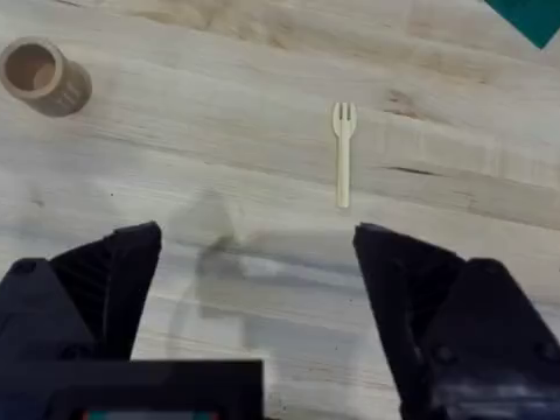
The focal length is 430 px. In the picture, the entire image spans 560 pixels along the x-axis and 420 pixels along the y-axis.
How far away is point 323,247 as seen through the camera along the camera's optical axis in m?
0.45

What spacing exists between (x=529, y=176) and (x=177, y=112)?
0.39 meters

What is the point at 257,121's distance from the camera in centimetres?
44.7

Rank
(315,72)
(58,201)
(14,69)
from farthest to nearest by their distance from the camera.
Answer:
(315,72) > (58,201) > (14,69)

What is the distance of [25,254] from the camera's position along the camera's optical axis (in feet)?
1.34

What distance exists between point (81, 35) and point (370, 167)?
0.33m

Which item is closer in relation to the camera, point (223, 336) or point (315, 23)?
point (223, 336)

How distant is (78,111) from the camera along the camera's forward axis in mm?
424

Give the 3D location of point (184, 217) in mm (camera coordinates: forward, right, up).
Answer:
(431, -97, -8)

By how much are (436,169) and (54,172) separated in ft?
1.31

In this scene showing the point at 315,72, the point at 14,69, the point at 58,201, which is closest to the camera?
the point at 14,69

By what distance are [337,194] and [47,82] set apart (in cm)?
31.2

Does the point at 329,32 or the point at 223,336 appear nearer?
the point at 223,336

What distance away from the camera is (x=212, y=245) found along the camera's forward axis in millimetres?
433

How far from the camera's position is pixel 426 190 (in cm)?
46.6

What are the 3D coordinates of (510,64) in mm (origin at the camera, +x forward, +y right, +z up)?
(488, 256, 162)

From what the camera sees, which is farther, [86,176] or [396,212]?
[396,212]

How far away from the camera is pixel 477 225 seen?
0.47 meters

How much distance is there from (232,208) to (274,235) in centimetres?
5.1

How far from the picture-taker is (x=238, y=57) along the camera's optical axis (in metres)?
0.45

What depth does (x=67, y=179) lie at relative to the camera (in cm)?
41.8

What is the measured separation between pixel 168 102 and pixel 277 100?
113 millimetres

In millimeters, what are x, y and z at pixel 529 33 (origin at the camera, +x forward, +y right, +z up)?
(493, 279, 199)
